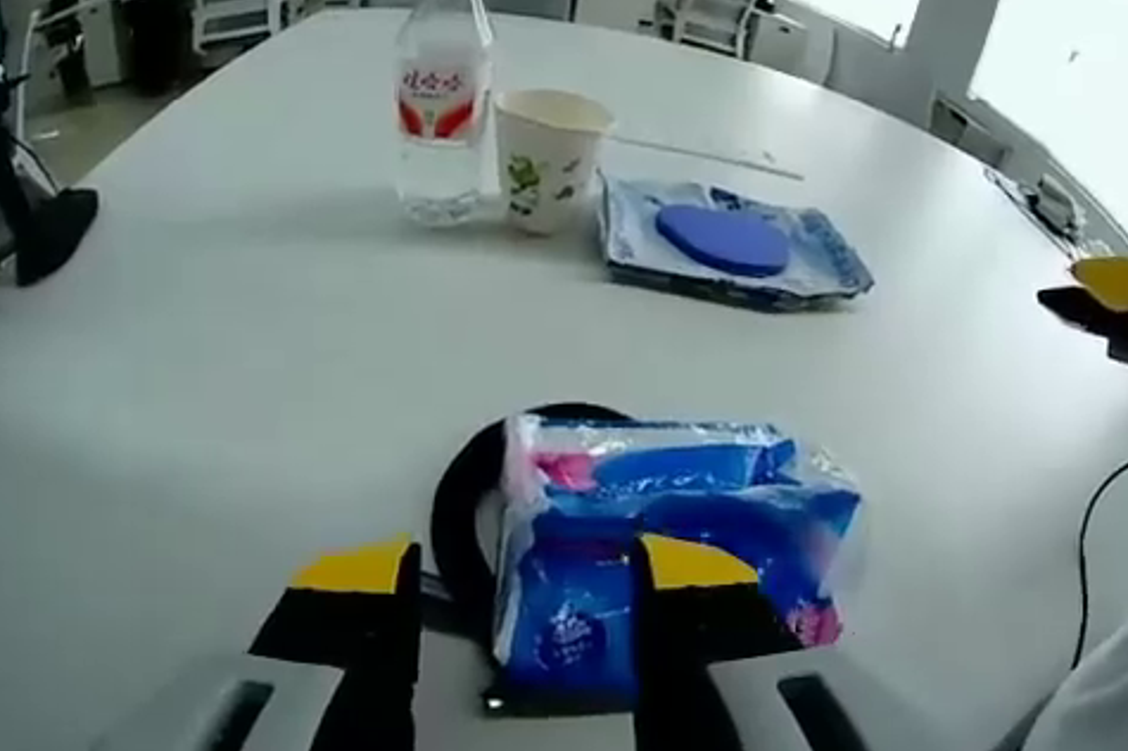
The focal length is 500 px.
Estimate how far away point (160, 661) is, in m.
0.12
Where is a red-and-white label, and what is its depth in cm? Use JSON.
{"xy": [445, 101], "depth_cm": 25.4}
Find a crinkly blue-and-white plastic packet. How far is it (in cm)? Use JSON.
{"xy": [739, 488], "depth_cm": 16.3}
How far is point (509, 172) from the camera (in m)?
0.30
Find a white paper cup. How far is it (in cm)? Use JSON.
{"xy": [549, 131], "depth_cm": 26.6}
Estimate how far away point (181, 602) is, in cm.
13.7
